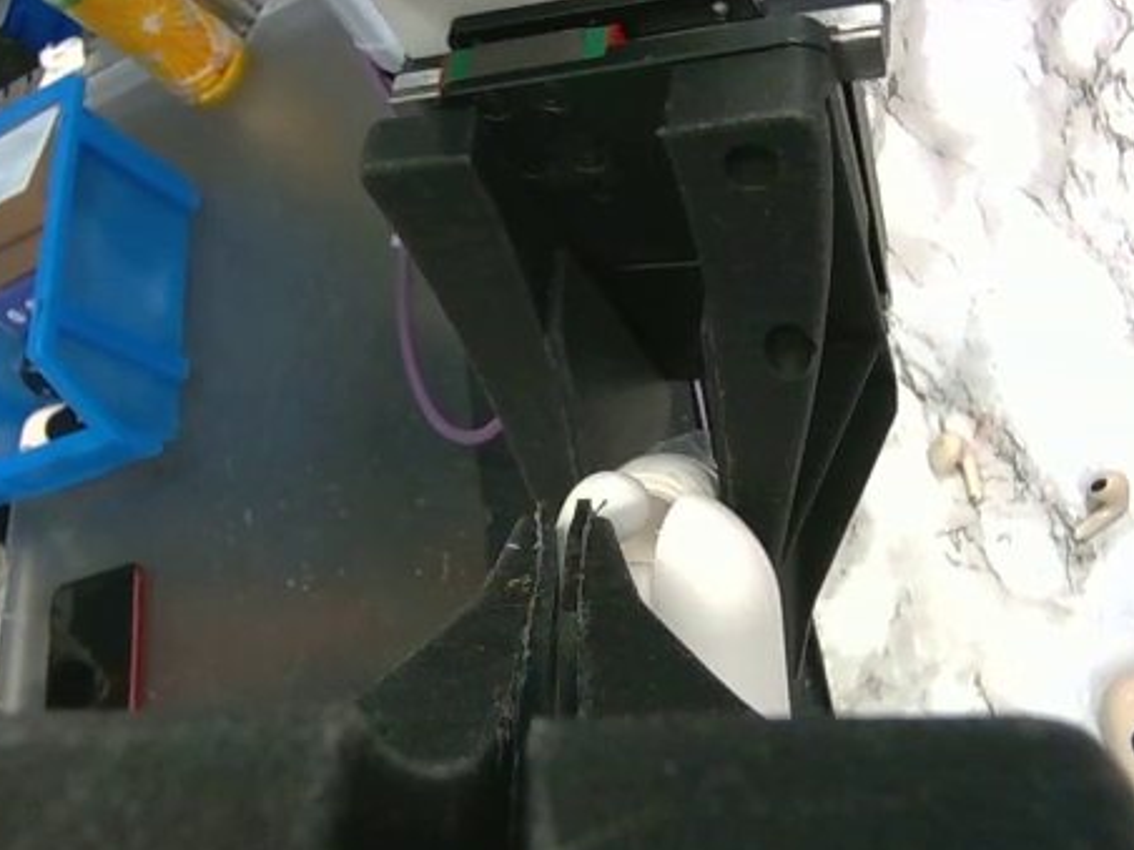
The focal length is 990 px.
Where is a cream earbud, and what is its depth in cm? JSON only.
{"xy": [1110, 487], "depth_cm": 38.8}
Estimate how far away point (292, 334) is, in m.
0.628
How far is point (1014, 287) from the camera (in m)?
0.445
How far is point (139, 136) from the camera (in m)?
0.777
